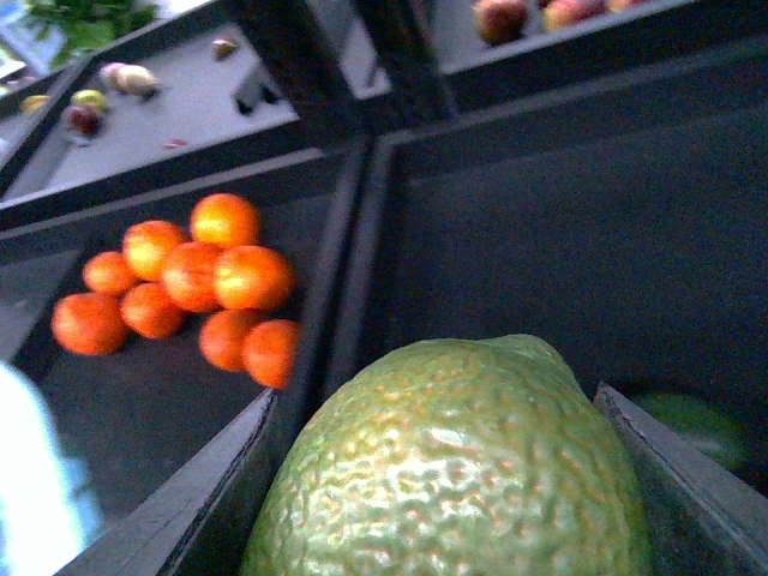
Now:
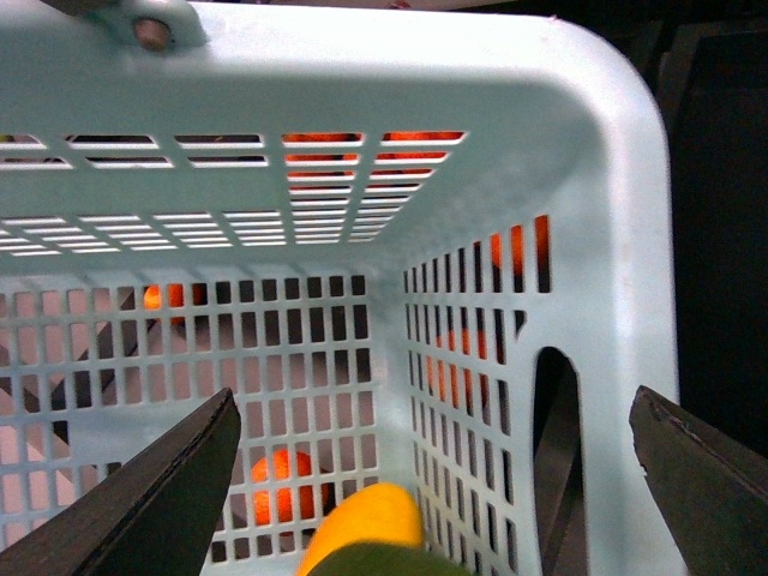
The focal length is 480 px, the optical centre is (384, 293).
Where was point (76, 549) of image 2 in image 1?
on the gripper
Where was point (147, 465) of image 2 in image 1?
on the gripper
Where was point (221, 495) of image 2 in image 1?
on the gripper
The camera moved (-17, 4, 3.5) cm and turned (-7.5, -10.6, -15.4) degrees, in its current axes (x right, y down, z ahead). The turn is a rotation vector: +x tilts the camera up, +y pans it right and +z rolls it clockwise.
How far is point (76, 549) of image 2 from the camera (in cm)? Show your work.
Same point in image 1: it moves with the camera, so can't triangulate
Depth by eye ≈ 6.1 cm
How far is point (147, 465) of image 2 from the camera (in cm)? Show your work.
Same point in image 1: it moves with the camera, so can't triangulate
Depth by eye ≈ 7.7 cm
